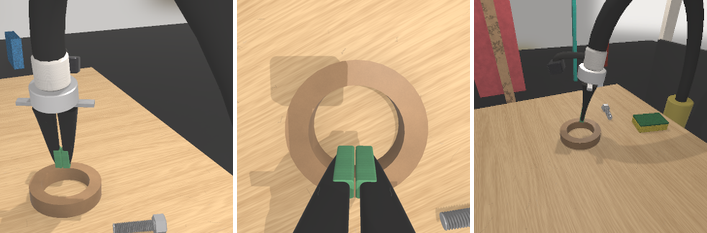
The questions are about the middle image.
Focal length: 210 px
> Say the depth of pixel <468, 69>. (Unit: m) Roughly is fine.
0.18 metres or so.
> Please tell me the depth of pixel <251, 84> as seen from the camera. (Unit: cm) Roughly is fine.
Close to 18 centimetres.
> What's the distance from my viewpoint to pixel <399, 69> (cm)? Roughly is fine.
18 centimetres, roughly.
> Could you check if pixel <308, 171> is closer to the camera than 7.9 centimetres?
No.
